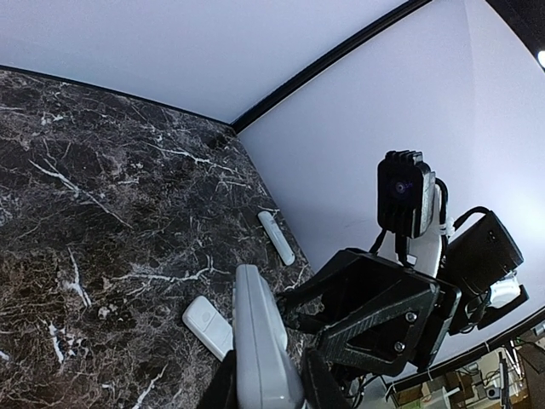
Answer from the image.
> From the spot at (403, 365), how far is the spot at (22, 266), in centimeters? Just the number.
34.1
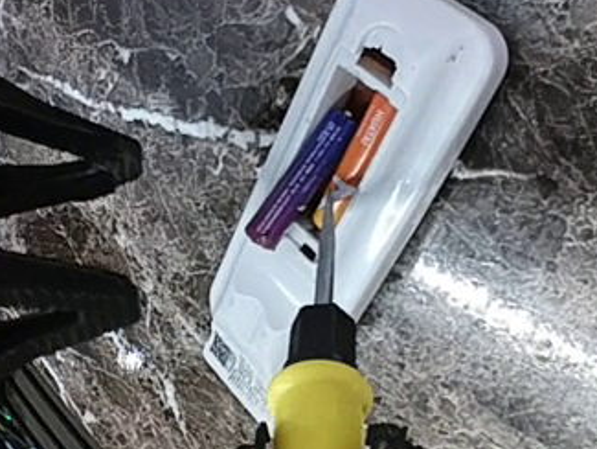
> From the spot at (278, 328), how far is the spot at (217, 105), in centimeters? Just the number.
8.2
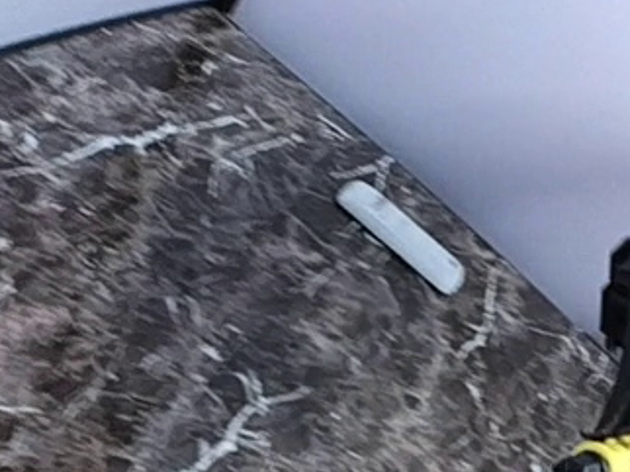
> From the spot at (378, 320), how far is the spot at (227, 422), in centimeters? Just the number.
18.8
